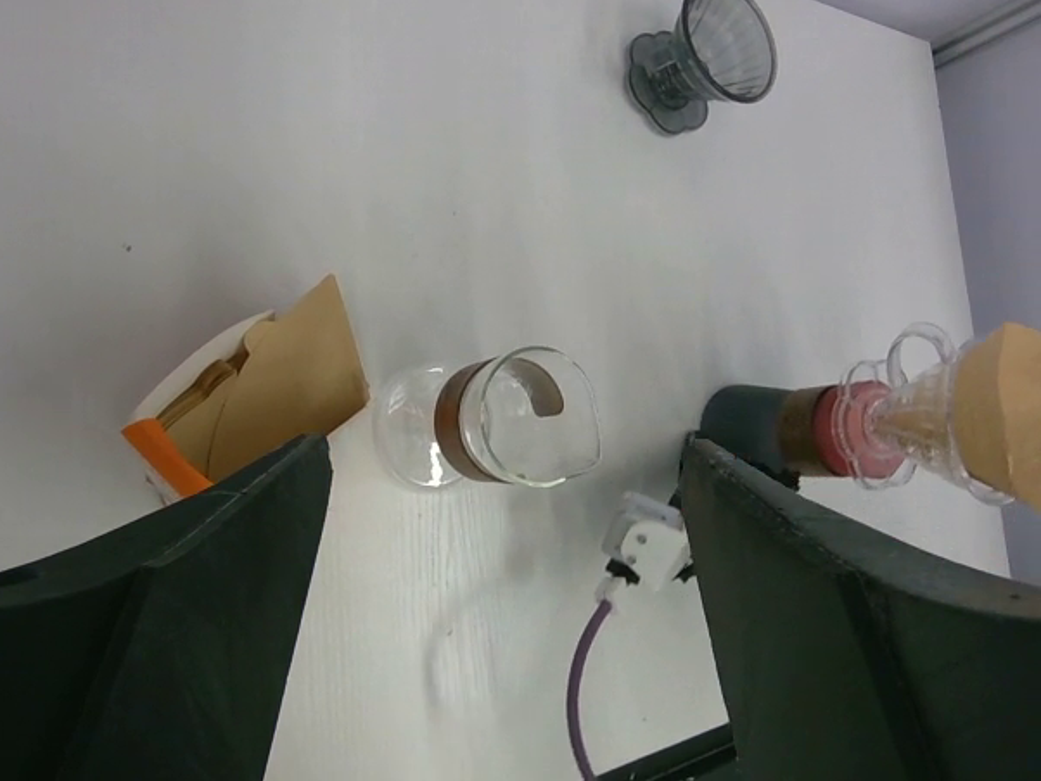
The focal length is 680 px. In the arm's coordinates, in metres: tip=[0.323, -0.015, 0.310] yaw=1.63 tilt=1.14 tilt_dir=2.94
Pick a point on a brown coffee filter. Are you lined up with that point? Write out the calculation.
Brown coffee filter: at (996, 391)
Going straight down, the gripper lands at: (268, 490)
Offset right in the image ≈ 0.338 m
Offset up in the image ≈ 0.050 m
Image right, in the arm's axes = (cos(yaw), sin(yaw)) = (cos(1.63), sin(1.63)) = (-0.059, 0.998)
Image up, in the arm's axes = (-sin(yaw), cos(yaw)) = (-0.998, -0.059)
Move = offset right × image right + offset up × image up = 0.338 × (-0.059, 0.998) + 0.050 × (-0.998, -0.059) = (-0.070, 0.334) m
New position = tip + move = (0.323, -0.015) + (-0.070, 0.334) = (0.253, 0.319) m
Distance to move = √((-0.070)² + 0.334²) = 0.341 m
Lined up (within 0.02 m)? 0.341 ≥ 0.02, so no
